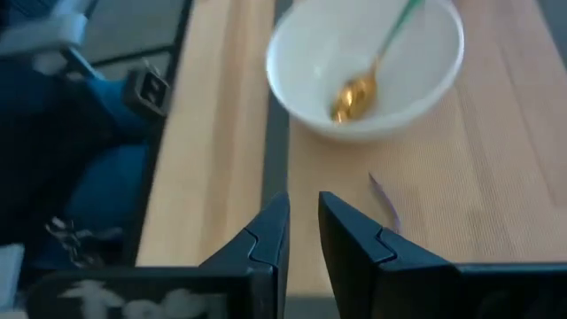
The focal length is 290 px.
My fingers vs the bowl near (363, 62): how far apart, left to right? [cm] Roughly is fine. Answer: 7cm to the right, roughly.
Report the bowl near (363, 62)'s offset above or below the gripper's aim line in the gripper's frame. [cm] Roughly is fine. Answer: Move the gripper 4cm up.
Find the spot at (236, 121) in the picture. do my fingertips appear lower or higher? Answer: In the picture, the fingertips appear lower than the spot at (236, 121).
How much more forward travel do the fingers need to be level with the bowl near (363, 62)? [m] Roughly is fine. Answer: Roughly 0.21m ahead of the tips.
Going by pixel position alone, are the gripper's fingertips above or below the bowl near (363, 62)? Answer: In the camera image, the gripper's fingertips are below the bowl near (363, 62).
